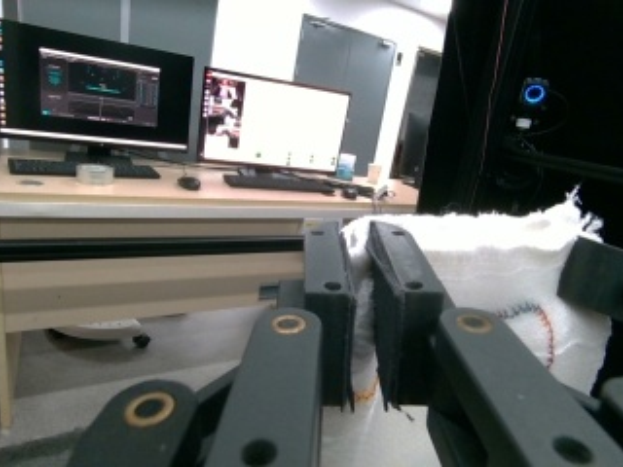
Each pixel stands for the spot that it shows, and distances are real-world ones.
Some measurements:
Q: Tell me the distance between the point at <598, 104> and the point at <43, 417>. Reply in plain English.
A: The distance from the point at <598, 104> to the point at <43, 417> is 1.93 m.
Q: The point at <314, 26> is less than 6 m from camera, true? Write 1 for yes and 0 for no.
A: 1
Q: Please tell me the depth of the point at <203, 207> as seen from the camera. Reply in plain English.
A: Relative to the camera, the point at <203, 207> sits at a depth of 1.31 m.
Q: Depth of the point at <86, 300> from the viewer? Reply in plain English.
A: Relative to the camera, the point at <86, 300> sits at a depth of 1.28 m.
Q: Tell me: the point at <598, 104> or the point at <302, 205>, which is nearer the camera? Reply in plain English.
A: Of the point at <598, 104> and the point at <302, 205>, the camera is closer to the point at <598, 104>.
Q: what is distance between the point at <314, 26> and the point at <176, 65>
Reply in plain English.
A: The vector from the point at <314, 26> to the point at <176, 65> has a length of 3.28 m.
Q: need distance the point at <302, 205> to the point at <86, 300>
Reply in plain English.
A: Straight-line distance, the point at <302, 205> to the point at <86, 300>: 0.76 m.
Q: distance camera the point at <176, 65>
Reply in plain English.
A: From where the picture was taken, the point at <176, 65> is about 1.52 m away.
